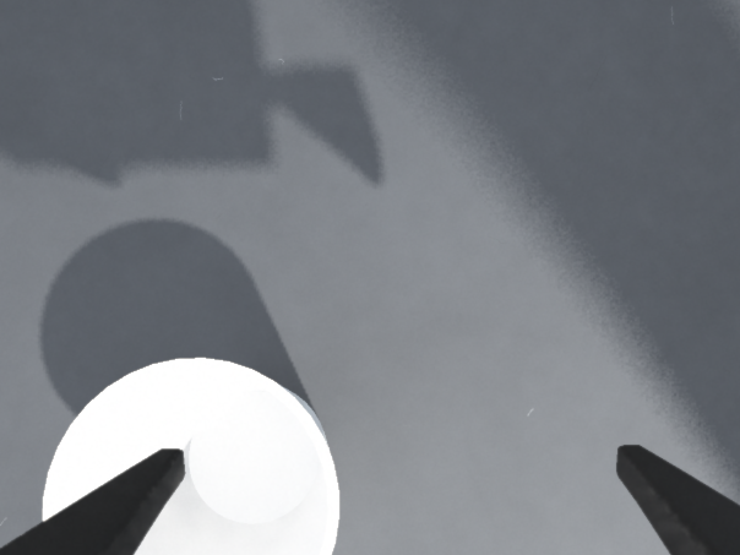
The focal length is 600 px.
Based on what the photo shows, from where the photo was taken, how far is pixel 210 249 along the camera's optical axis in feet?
0.836

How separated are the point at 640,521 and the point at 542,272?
107 millimetres

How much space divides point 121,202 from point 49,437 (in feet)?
0.329

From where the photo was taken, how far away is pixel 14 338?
0.837 feet

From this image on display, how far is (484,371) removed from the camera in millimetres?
244

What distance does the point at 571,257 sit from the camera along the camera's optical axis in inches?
9.73

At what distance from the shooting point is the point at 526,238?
0.249 metres

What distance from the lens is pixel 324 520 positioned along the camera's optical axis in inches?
6.96

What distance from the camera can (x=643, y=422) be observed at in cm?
23.9

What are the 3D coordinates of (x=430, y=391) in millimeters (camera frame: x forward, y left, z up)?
(244, -25, -47)

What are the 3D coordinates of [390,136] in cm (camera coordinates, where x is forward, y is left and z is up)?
(25.6, -0.9, 6.0)

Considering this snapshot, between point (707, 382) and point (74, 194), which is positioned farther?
point (74, 194)

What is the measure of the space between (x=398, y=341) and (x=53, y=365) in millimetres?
142

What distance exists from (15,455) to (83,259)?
0.083 metres

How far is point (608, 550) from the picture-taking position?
0.235 metres
